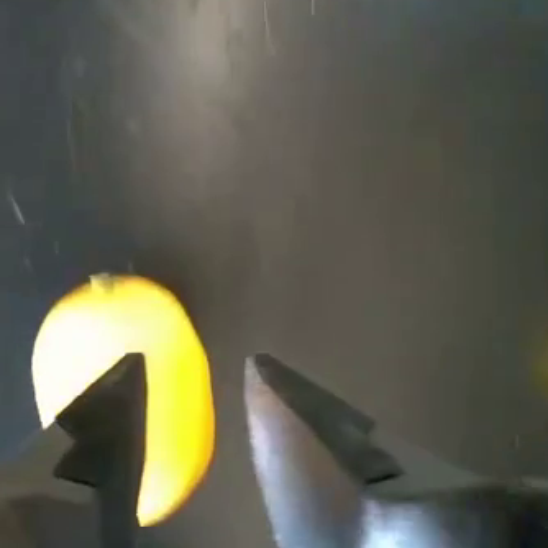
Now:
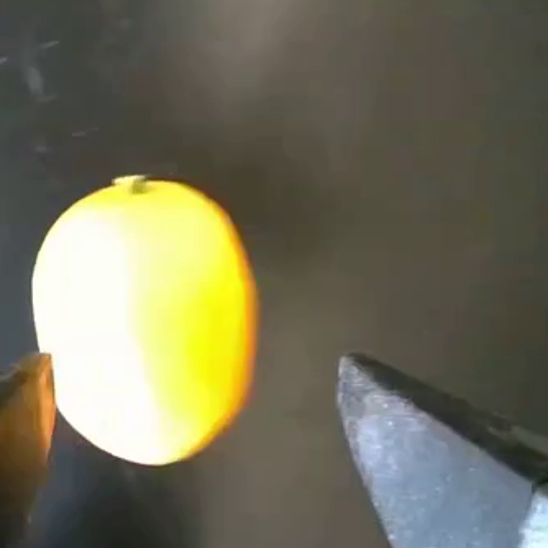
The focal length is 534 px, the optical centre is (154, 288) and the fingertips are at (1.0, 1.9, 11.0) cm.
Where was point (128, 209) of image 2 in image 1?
[105, 307]
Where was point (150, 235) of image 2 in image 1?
[123, 326]
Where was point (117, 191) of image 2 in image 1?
[93, 293]
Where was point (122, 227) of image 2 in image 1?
[101, 322]
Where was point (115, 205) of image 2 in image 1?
[94, 305]
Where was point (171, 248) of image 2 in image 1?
[137, 331]
